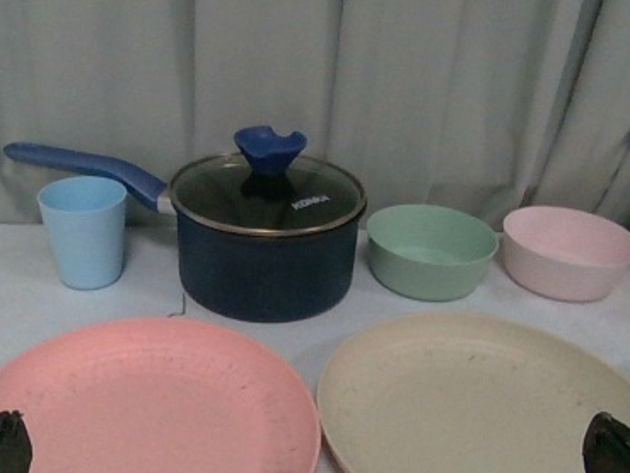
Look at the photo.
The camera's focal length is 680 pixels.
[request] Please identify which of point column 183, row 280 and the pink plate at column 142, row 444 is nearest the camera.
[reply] pink plate at column 142, row 444
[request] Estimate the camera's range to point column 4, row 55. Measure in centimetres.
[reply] 57.9
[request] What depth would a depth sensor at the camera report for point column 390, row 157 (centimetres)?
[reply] 68.2
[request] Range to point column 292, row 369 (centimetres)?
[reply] 47.2
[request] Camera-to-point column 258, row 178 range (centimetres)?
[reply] 58.7
